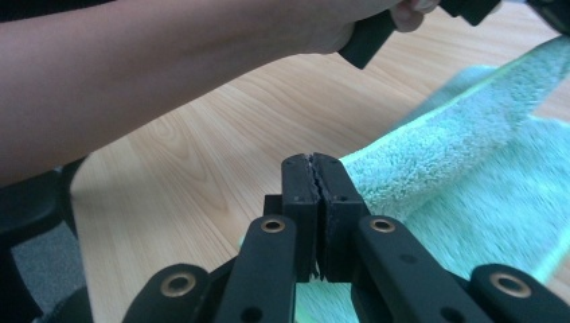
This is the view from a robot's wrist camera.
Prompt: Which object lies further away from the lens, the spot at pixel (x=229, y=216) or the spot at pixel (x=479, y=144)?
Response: the spot at pixel (x=229, y=216)

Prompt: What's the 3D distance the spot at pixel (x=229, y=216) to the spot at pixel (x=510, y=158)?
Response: approx. 20.9 centimeters

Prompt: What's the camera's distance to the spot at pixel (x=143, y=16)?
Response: approx. 14.8 centimeters

